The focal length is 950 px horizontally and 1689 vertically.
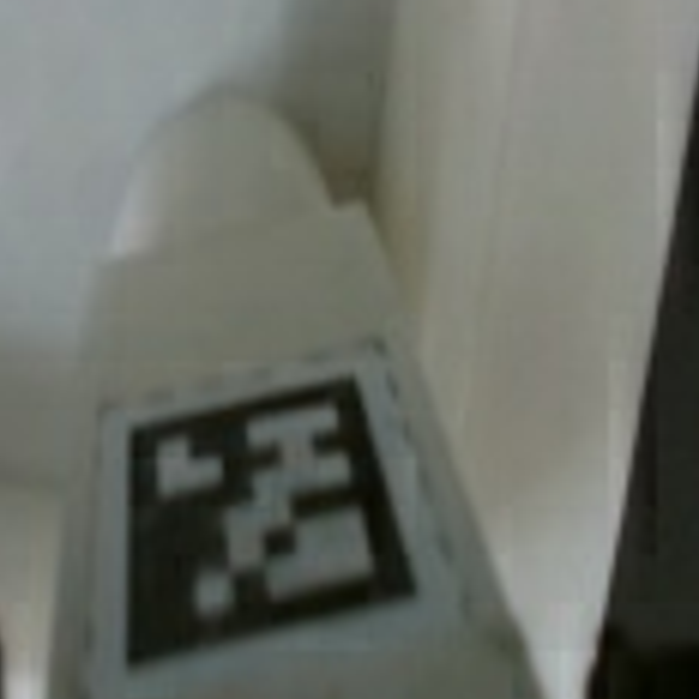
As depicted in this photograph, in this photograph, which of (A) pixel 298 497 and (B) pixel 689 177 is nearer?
(A) pixel 298 497

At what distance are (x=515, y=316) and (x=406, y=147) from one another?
18mm

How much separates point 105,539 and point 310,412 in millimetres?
19

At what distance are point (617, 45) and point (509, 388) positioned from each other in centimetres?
2.5

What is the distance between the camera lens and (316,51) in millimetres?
129

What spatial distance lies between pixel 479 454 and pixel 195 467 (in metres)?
0.046

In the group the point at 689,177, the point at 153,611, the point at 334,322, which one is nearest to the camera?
the point at 153,611

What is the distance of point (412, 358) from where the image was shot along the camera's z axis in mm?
88

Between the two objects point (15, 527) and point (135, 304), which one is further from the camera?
point (15, 527)

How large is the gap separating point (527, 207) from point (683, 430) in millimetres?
56

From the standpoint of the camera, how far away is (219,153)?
119mm

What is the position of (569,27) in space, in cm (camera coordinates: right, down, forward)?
(2.4, -2.0, 10.7)

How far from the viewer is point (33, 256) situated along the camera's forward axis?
127 mm

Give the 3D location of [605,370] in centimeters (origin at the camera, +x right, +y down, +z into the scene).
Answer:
(3.0, 0.1, 11.7)

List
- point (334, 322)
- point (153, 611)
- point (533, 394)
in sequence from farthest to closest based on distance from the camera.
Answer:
1. point (533, 394)
2. point (334, 322)
3. point (153, 611)

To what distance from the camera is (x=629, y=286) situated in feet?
0.377

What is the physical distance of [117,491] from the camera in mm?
78

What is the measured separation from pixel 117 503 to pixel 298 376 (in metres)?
0.018

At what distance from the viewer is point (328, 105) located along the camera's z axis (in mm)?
131

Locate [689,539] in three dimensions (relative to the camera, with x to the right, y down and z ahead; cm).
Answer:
(5.3, 1.6, 15.9)

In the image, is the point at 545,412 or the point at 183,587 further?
the point at 545,412

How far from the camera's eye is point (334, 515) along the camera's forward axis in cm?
7.5

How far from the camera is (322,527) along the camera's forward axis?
74mm
